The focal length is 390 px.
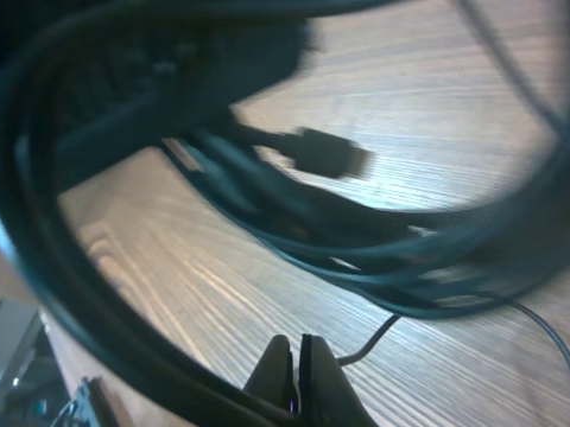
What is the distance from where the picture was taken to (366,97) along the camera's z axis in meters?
0.39

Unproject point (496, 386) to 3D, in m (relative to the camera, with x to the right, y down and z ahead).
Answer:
(0.124, 0.101, 0.219)

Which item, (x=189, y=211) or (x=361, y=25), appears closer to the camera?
(x=361, y=25)

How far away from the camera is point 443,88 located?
325mm

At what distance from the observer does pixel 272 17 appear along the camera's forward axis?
63mm

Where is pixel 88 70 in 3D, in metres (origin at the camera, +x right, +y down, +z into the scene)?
(-0.033, -0.024, 0.066)

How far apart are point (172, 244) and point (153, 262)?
1.84 inches

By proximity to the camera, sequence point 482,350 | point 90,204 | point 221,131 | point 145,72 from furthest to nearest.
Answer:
point 90,204, point 482,350, point 221,131, point 145,72

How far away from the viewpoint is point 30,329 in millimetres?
2010

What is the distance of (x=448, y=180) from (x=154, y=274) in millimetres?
416

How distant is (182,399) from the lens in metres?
0.06

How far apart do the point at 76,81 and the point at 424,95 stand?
324 mm

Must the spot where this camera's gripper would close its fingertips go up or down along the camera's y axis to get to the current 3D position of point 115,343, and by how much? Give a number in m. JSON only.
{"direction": "up", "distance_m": 0.016}

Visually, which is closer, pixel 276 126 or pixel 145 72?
pixel 145 72

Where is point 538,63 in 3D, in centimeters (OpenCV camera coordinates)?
(18.7, -11.1, 27.4)

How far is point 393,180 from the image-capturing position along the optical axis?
32.5 centimetres

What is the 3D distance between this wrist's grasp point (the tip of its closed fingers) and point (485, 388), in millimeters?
186

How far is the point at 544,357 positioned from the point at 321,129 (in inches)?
11.36

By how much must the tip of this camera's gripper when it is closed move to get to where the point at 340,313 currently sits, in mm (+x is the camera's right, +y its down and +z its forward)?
(42, 47, 217)

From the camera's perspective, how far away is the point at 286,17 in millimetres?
64

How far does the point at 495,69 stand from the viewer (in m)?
0.30

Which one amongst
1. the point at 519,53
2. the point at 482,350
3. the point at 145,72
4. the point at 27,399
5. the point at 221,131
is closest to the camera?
the point at 145,72

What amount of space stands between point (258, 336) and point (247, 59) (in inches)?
13.07

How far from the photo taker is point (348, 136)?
1.253ft

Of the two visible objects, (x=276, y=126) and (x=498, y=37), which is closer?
(x=498, y=37)

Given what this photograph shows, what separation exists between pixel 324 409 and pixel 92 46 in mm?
69

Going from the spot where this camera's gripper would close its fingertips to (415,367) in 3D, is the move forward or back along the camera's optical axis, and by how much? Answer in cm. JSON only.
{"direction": "forward", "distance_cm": 16.1}
